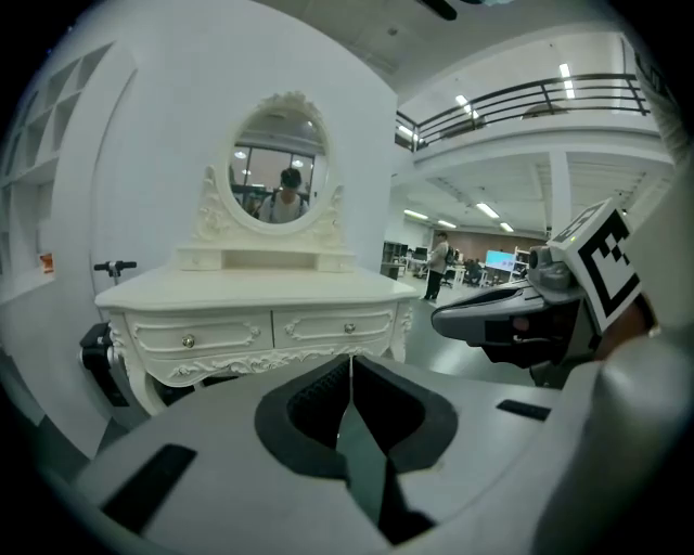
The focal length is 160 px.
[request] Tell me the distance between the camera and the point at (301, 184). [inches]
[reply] 26.0
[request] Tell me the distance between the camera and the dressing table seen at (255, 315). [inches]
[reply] 13.5
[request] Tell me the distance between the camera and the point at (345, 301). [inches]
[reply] 16.2
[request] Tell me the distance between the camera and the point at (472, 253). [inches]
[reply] 175.4
